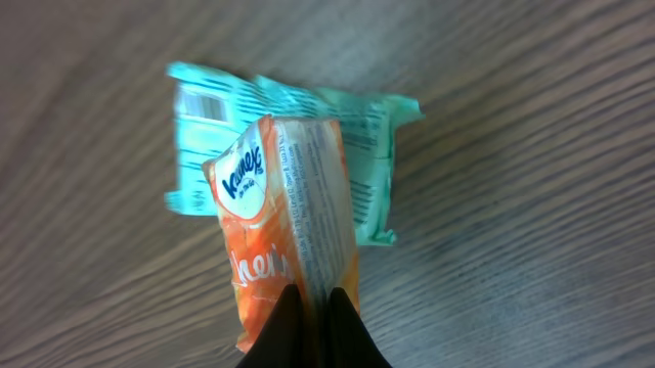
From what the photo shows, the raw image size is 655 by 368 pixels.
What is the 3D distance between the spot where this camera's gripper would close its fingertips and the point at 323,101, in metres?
0.082

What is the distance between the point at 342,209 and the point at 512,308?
0.141 metres

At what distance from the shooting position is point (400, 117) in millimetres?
137

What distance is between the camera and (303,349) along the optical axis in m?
0.080

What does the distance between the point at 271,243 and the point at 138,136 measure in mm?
141

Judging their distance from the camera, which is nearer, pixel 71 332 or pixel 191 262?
pixel 191 262

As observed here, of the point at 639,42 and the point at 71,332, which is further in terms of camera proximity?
the point at 71,332

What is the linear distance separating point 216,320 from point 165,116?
0.131m

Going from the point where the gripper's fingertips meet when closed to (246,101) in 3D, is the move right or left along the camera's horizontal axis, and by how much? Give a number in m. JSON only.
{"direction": "left", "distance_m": 0.036}

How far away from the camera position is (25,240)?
0.225 meters

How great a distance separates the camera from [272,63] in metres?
0.168

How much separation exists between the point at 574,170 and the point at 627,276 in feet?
0.203

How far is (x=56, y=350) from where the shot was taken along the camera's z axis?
0.809ft

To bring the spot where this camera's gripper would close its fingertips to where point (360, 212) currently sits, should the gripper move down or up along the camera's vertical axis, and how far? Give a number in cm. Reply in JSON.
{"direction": "up", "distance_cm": 2.3}

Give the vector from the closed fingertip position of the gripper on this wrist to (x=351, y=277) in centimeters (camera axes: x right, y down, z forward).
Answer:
(0.8, -0.7, 0.1)

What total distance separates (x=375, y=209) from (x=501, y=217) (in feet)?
0.245

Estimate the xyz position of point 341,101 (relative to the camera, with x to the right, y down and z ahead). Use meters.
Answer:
(0.007, -0.034, 0.138)

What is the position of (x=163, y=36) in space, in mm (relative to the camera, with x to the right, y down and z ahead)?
(-85, -77, 174)

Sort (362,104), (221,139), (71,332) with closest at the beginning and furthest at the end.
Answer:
(362,104) → (221,139) → (71,332)

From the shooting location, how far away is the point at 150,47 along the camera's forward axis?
0.176 metres

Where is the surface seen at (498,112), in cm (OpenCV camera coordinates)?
(8.2, -3.3, 15.5)

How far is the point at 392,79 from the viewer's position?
0.160 metres

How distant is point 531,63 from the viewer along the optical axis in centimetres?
14.8

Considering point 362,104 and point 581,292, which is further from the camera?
point 581,292

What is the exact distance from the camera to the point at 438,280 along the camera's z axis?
18.1cm

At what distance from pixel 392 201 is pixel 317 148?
0.095m

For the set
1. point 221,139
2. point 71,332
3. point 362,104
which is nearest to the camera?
point 362,104
